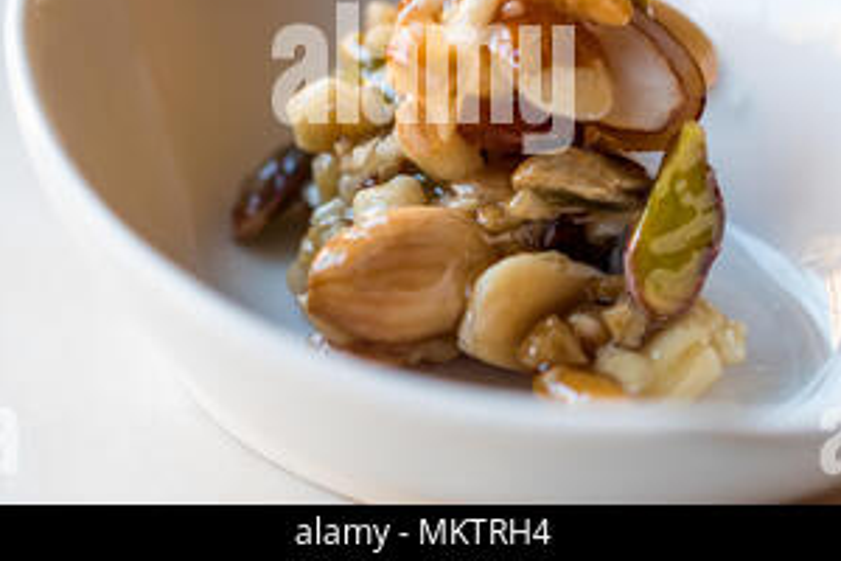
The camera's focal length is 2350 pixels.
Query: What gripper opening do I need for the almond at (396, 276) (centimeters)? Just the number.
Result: 1.4
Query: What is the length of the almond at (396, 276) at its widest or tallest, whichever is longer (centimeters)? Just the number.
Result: 2.1
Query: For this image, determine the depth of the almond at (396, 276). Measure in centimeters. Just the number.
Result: 26.2
